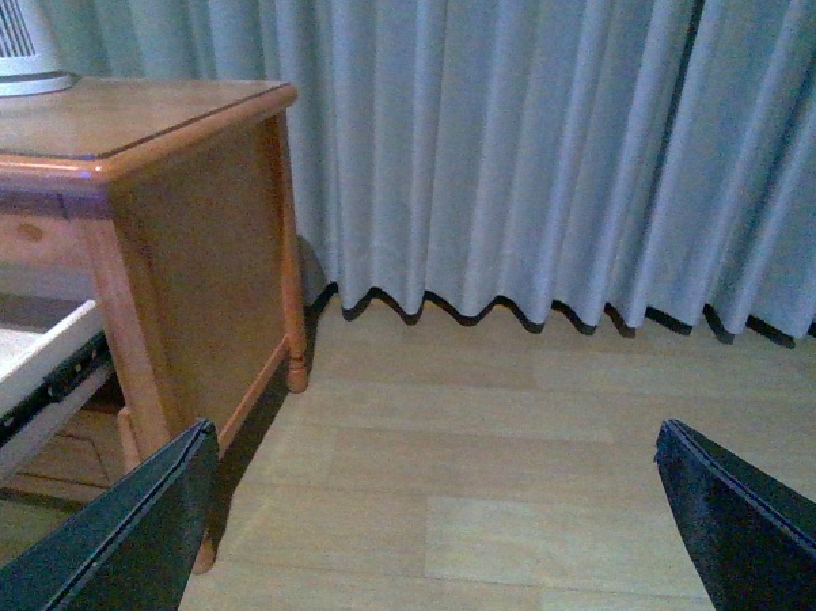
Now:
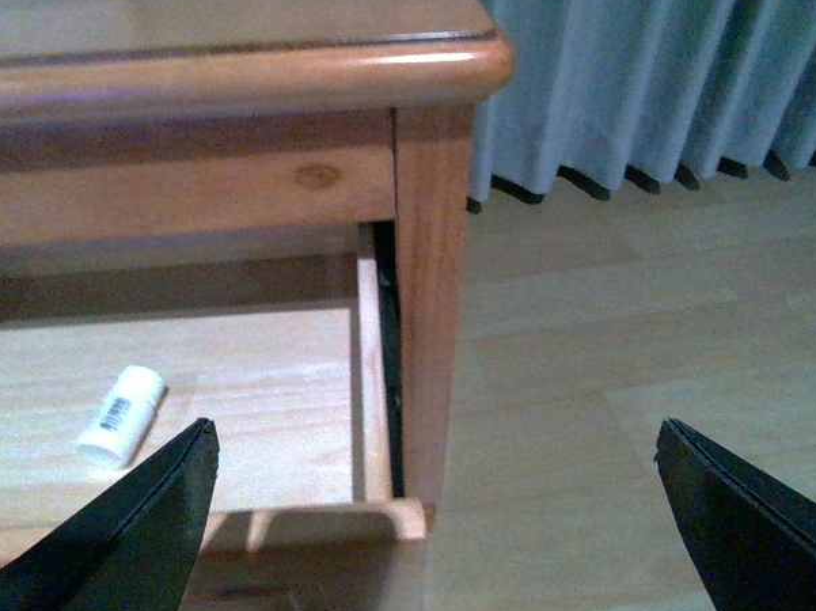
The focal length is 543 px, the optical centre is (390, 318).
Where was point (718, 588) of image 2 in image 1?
on the gripper
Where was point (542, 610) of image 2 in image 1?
out of view
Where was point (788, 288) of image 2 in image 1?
out of view
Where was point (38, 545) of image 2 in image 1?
on the gripper
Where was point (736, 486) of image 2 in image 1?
on the gripper
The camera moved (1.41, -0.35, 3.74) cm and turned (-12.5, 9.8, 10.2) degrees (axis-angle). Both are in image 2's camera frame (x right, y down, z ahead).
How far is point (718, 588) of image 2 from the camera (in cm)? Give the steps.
Match in image 1: it moves with the camera, so can't triangulate
Estimated depth ≈ 8.6 cm
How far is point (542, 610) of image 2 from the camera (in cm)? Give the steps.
Match in image 1: out of view, so can't triangulate
Estimated depth ≈ 55.5 cm
